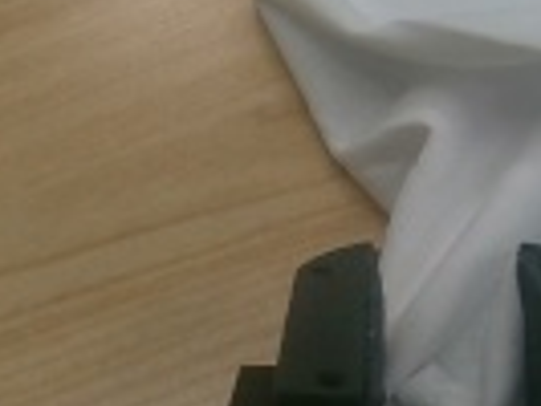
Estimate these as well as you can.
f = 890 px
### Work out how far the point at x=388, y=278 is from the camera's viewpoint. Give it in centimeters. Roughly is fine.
11cm

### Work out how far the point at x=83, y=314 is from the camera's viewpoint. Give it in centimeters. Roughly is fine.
13cm

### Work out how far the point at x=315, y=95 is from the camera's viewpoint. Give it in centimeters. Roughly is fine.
15cm

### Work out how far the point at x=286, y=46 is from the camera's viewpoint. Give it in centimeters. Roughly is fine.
16cm

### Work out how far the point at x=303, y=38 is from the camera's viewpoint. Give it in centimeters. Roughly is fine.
16cm

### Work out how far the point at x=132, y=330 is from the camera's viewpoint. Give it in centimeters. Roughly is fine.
13cm

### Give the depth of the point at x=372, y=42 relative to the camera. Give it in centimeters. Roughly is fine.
14cm

